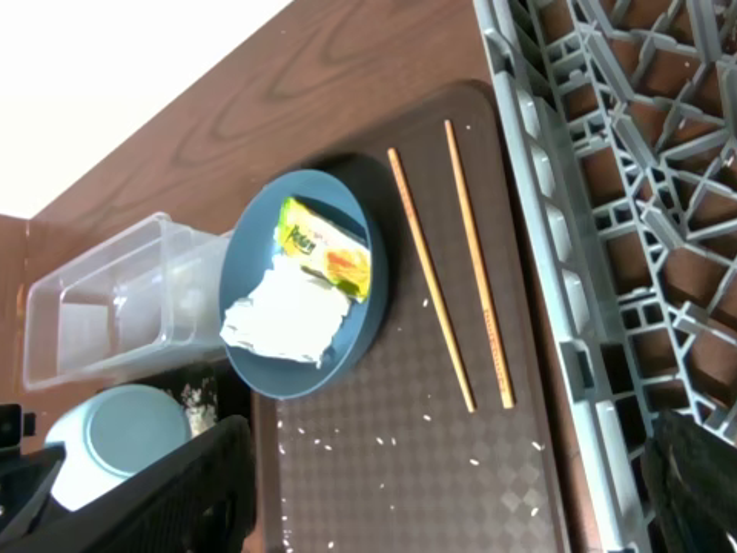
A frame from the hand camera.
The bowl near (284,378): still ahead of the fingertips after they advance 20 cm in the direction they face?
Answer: Yes
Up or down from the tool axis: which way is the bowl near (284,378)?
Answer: Down
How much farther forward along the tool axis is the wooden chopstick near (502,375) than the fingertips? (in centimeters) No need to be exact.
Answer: 23 cm
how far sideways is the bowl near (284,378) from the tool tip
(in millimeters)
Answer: Left 145 mm
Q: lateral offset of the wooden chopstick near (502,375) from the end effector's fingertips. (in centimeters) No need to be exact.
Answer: Right 4 cm
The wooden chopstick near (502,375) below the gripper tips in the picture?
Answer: No
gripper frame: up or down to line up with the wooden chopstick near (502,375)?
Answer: Down
